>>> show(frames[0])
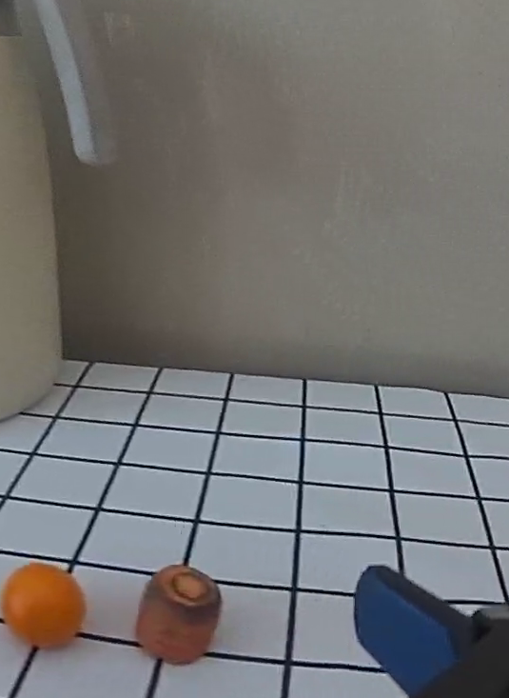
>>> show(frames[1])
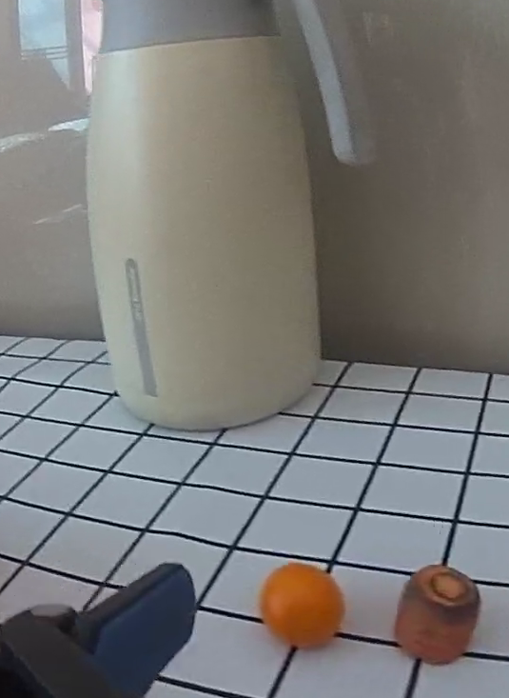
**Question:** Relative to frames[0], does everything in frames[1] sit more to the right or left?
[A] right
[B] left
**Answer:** A

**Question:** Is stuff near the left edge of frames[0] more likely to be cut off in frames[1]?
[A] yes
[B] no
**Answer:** B

